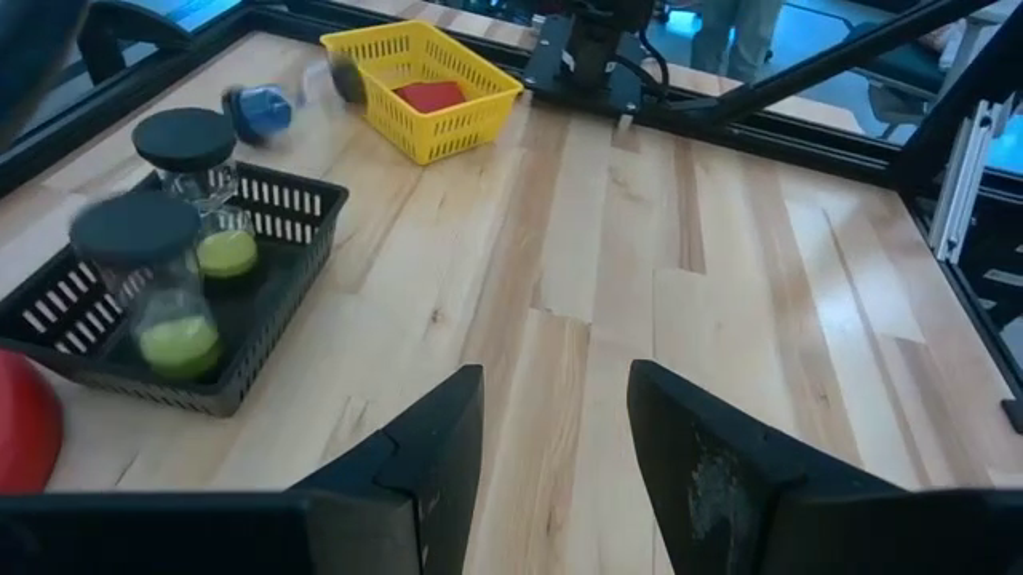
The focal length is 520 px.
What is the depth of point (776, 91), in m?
0.508
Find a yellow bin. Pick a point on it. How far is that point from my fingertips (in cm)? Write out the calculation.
Where the fingertips would meet: at (563, 383), depth ~ 11.0 cm
Yellow bin: at (403, 53), depth ~ 51.6 cm
Forward = object depth - fingertip depth = 51.6 - 11.0 = 40.6 cm
Right of the fingertips ~ -12.2 cm
Down from the fingertips ~ -25.9 cm
Straight-line distance = sqrt(forward**2 + right**2 + down**2) = sqrt(40.6**2 + (-12.2)**2 + (-25.9)**2) = 49.7 cm
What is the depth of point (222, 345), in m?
0.290
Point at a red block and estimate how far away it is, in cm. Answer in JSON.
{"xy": [432, 96], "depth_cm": 47.3}
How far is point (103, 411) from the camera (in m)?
0.260
